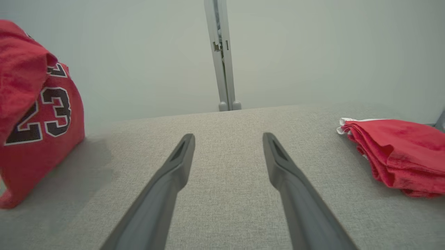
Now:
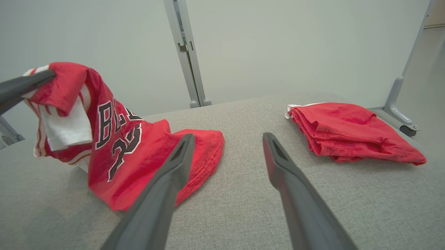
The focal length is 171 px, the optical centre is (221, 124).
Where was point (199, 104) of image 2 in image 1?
[228, 105]
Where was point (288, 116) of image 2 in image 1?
[342, 132]
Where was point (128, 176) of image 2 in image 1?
hidden
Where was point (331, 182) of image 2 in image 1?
[403, 222]
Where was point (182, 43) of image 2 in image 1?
[217, 42]
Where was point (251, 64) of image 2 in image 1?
[288, 67]
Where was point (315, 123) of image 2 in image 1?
[389, 147]
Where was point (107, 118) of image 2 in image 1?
moved
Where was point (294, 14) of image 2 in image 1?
[343, 14]
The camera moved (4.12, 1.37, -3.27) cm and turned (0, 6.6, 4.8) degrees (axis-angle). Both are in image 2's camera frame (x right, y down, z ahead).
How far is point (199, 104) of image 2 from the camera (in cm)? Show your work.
Match in image 1: (228, 105)
Lens distortion: small
Corrected for the turn = (228, 105) rotated by (0, -6.6, -4.8) degrees = (207, 105)
Parallax in x = 207 − 199 = 8 px, too small to triangulate
Depth ≈ 86.2 cm
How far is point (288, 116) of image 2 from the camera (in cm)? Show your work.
Match in image 1: (342, 132)
Lens distortion: small
Corrected for the turn = (342, 132) rotated by (0, -6.6, -4.8) degrees = (315, 123)
Parallax in x = 315 − 288 = 27 px
Pixels from centre = 315 − 221 = 94 px
Depth = (focal length × move right − pixels from centre × move ahead) / parallax = (171 × 4.12 − 94 × (-3.27)) / 27 = (704.52 − (-307.38)) / 27 = 1011.9 / 27 = 37.5 cm
